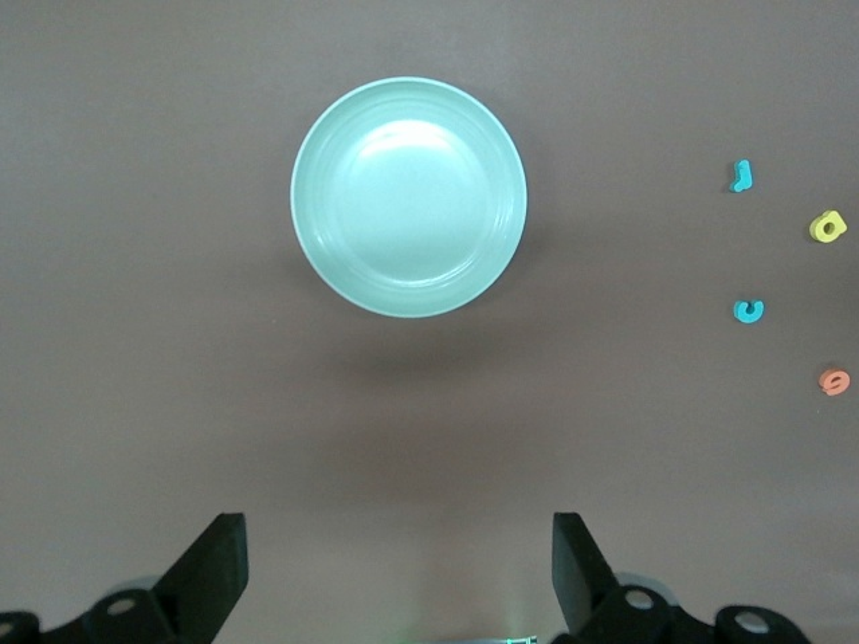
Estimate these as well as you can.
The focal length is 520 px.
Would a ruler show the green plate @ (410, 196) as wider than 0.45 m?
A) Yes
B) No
B)
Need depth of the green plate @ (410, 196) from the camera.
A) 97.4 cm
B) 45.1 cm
B)
